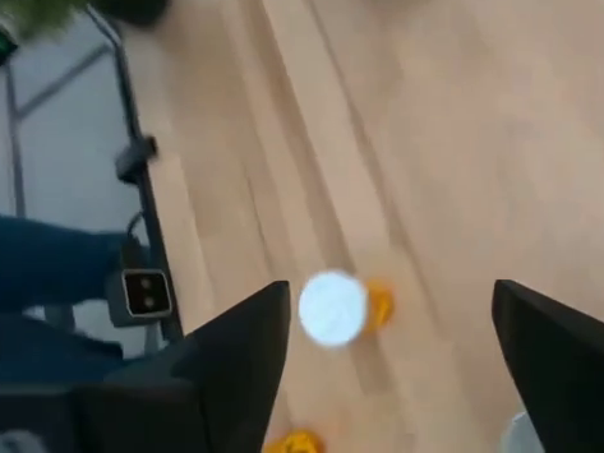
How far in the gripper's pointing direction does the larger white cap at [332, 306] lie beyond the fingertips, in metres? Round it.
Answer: 0.12
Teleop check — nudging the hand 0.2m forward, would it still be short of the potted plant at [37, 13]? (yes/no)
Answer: yes
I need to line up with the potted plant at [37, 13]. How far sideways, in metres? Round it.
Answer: 0.28 left
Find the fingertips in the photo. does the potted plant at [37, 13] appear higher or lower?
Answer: higher
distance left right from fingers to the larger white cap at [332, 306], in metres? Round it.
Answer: 0.02 left
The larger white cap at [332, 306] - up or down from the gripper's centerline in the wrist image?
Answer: down
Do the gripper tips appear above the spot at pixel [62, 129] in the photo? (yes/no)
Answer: no
